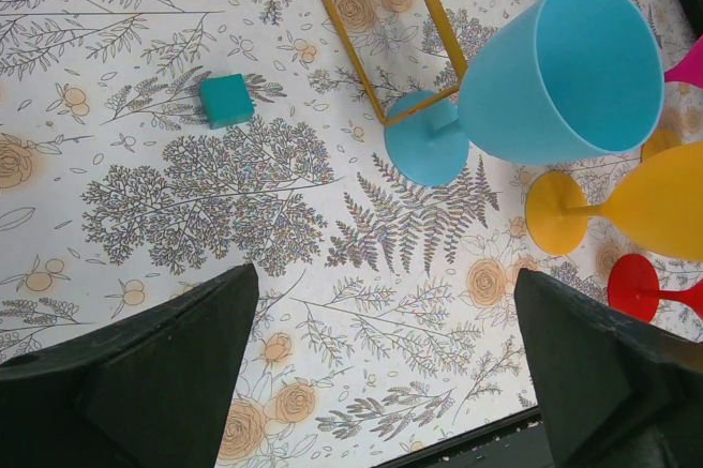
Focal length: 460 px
Relative to the camera, the small teal cube sits at a depth of 275 millimeters.
The lateral correction needed for the small teal cube is to the left.
